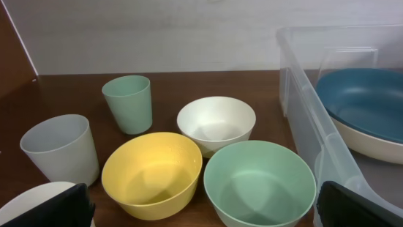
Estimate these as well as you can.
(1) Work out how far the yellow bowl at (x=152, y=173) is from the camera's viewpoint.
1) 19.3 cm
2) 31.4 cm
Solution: 2)
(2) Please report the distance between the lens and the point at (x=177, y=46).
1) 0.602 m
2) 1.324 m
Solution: 1)
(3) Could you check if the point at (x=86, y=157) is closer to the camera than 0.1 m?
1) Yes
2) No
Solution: 2)
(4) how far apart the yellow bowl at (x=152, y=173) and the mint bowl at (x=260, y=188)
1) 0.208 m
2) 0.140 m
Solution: 2)
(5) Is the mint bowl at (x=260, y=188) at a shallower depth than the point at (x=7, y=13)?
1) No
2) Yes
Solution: 2)
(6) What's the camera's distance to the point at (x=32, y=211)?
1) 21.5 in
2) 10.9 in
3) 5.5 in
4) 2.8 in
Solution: 4)
